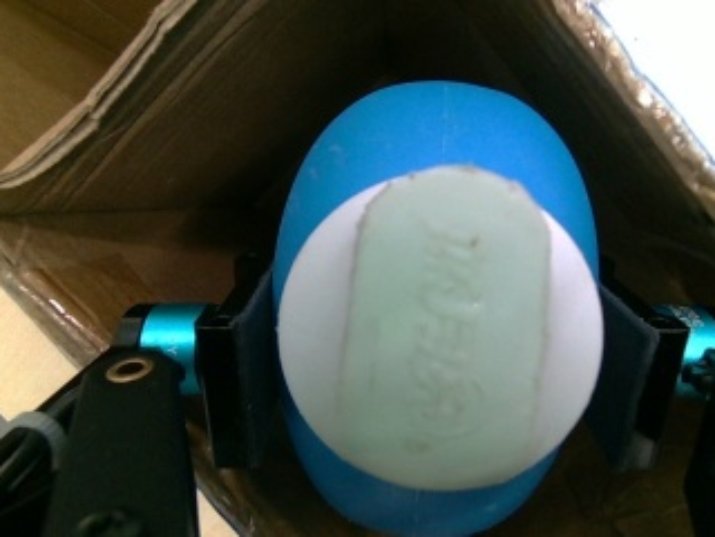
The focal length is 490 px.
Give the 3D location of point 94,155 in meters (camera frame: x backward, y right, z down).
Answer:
(-0.091, -0.049, -0.021)

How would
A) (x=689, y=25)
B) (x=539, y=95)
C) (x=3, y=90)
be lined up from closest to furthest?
(x=539, y=95) → (x=3, y=90) → (x=689, y=25)

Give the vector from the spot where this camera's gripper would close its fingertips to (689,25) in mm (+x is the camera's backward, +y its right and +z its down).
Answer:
(-100, 137, -118)

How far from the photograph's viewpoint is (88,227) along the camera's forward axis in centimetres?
11.1

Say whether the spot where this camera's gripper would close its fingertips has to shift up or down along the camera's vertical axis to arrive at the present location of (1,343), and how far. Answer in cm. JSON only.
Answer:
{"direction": "down", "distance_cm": 3.7}

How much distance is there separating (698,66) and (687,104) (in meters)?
0.02

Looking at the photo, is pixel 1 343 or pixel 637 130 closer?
pixel 637 130

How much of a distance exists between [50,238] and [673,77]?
25.2 centimetres

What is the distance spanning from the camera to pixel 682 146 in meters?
0.07

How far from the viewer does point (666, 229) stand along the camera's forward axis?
9.3 cm

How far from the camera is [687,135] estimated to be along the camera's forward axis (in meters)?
0.07

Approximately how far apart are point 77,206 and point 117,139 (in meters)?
0.02

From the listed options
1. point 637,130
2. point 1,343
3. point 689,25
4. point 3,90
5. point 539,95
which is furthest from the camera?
point 1,343

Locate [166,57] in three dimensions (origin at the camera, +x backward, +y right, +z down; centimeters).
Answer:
(-8.1, -3.2, -3.5)

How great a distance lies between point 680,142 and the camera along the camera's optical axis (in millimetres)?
69

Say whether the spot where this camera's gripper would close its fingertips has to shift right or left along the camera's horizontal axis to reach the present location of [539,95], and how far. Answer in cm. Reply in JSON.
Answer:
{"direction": "right", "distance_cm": 2.5}

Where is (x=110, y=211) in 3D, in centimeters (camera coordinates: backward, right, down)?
(-12.3, -6.1, -1.4)

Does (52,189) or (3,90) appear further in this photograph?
(3,90)

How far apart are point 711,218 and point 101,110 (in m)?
0.10

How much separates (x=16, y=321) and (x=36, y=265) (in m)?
0.25

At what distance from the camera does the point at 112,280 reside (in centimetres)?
10.7

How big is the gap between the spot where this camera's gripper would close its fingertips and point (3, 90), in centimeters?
11.5

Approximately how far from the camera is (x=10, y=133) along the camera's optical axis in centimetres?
11.2

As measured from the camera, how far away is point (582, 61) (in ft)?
0.24

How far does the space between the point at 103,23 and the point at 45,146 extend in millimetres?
163

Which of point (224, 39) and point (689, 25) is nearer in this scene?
point (224, 39)

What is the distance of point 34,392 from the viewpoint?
0.29 metres
